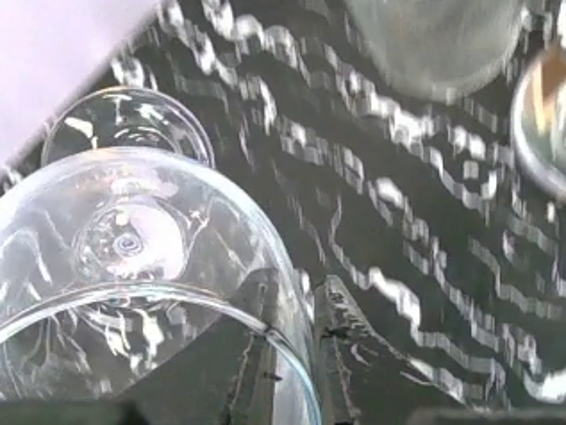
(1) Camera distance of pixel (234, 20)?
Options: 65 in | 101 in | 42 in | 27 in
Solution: 27 in
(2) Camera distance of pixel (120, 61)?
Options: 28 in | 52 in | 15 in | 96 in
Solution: 28 in
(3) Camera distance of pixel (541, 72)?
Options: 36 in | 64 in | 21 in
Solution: 21 in
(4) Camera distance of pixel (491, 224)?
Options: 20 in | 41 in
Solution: 20 in
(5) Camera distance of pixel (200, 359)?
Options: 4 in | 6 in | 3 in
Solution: 4 in
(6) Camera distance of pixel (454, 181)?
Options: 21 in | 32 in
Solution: 21 in
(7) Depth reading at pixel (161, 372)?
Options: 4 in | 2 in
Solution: 4 in
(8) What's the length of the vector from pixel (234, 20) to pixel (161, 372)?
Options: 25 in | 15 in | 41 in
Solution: 25 in
